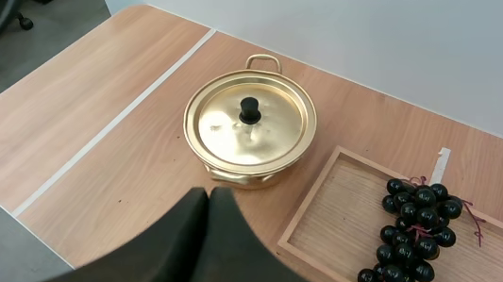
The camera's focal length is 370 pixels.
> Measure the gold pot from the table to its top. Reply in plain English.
As it sits, the gold pot is 0.100m tall.
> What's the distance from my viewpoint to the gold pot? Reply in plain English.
From the viewpoint of this photo, the gold pot is 0.456m away.
